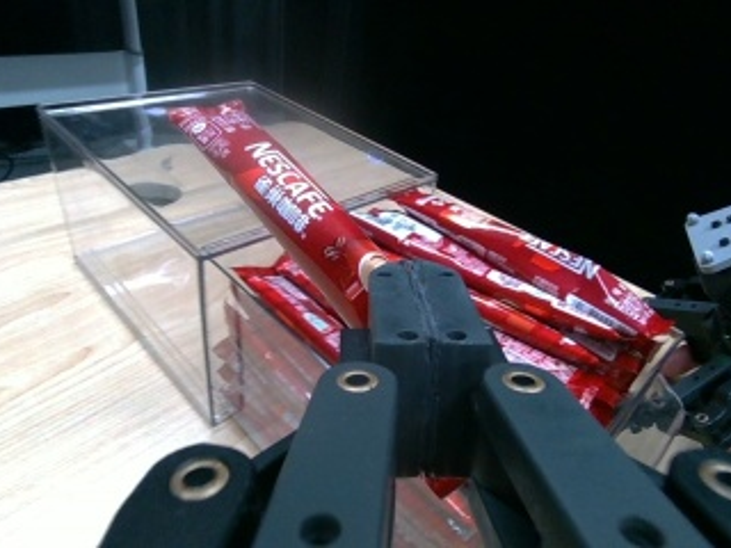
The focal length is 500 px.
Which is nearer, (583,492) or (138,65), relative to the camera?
(583,492)

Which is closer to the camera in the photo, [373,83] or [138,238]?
[138,238]

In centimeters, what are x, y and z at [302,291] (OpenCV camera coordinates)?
(-2.6, 0.7, 20.8)

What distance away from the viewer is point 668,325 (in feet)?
0.681

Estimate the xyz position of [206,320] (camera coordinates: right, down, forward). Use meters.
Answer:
(-0.069, 0.020, 0.214)

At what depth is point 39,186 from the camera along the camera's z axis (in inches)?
16.60

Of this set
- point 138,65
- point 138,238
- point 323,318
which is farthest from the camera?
point 138,65

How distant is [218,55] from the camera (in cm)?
196.5

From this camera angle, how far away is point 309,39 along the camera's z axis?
1341 millimetres

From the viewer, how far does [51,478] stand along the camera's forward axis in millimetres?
225

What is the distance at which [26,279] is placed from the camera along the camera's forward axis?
0.328 m

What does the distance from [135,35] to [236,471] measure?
6.094 feet

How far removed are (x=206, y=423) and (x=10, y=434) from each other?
0.302 feet

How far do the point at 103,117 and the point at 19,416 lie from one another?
0.177m

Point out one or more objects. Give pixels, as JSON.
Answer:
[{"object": "clear box", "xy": [220, 215]}]

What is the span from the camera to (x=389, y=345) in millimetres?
80

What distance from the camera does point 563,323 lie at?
20.5 centimetres

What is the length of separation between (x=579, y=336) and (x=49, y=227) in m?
0.378
